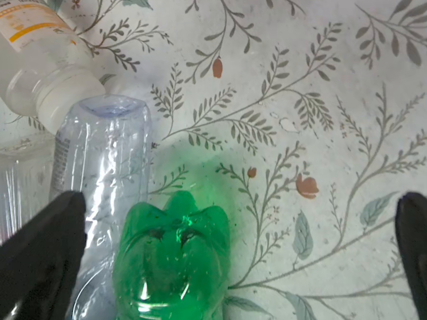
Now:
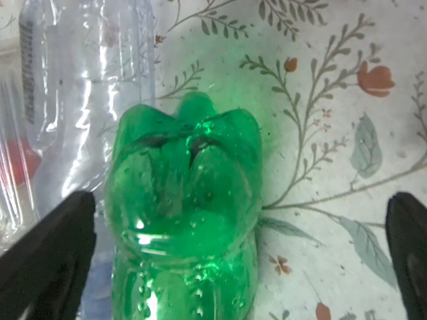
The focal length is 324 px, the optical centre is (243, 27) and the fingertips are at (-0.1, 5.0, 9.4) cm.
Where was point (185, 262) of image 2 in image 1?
out of view
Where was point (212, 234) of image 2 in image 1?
[193, 305]
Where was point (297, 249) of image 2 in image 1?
out of view
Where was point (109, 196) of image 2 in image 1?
[118, 274]
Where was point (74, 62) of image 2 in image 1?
[97, 170]
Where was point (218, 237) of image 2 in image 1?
[197, 307]
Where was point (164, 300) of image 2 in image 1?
out of view
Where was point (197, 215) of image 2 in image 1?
[185, 288]
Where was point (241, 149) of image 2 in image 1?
[215, 237]
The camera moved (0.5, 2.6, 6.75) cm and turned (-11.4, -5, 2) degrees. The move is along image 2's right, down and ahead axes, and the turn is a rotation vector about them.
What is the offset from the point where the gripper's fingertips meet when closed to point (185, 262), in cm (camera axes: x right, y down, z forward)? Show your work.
Same point in image 1: out of view, so can't triangulate
Estimated depth ≈ 10.6 cm
Right of the camera ≈ -1.9 cm
Down from the camera ≈ 7.2 cm
From the fingertips = (right, down, depth) − fingertips = (-1.9, 7.2, 10.6) − (-0.1, 5.0, 9.4) = (-1.8, 2.2, 1.2) cm
Would the fingertips close on that exact spot? no
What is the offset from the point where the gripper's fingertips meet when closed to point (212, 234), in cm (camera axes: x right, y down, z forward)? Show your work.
Same point in image 1: (193, 305)
Lens distortion: small, but non-square pixels can throw off triangulation
Estimated depth ≈ 10.5 cm
Right of the camera ≈ -1.0 cm
Down from the camera ≈ 6.3 cm
From the fingertips = (right, down, depth) − fingertips = (-1.0, 6.3, 10.5) − (-0.1, 5.0, 9.4) = (-0.9, 1.3, 1.1) cm
Would the fingertips close on that exact spot? maybe
